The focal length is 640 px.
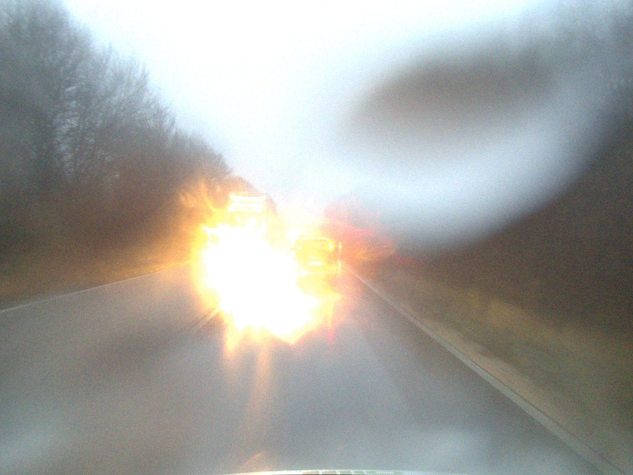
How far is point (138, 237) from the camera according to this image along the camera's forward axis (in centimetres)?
3782

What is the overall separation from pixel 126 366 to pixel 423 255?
3372 cm

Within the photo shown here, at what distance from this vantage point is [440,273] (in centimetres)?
2546

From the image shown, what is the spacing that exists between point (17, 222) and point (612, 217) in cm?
1863

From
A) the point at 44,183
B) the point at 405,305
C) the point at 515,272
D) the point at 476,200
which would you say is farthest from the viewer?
the point at 476,200

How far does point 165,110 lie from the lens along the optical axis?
3639cm

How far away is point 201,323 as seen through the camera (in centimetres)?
1087

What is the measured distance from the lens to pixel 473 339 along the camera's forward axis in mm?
9688

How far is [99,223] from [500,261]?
17.8 m

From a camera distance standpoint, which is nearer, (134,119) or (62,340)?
(62,340)

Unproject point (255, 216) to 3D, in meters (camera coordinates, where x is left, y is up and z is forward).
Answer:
(3.92, 1.27, 40.99)

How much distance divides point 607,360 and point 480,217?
2123 cm

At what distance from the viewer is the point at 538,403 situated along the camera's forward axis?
6.06 meters

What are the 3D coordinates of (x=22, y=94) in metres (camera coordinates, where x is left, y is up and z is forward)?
(10.11, 4.67, 21.98)

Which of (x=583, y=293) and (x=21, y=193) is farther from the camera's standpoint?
(x=21, y=193)

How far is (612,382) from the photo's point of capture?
6.57 m

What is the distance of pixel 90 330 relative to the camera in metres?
9.83

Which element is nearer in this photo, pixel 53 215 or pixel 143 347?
pixel 143 347

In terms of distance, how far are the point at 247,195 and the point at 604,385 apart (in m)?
37.9

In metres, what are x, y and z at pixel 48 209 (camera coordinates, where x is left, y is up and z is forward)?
(10.00, 1.01, 23.85)

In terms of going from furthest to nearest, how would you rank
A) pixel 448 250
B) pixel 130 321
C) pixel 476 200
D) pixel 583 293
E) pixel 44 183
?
1. pixel 448 250
2. pixel 476 200
3. pixel 44 183
4. pixel 583 293
5. pixel 130 321

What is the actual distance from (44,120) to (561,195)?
20.7 m

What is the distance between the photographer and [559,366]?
7.29 metres
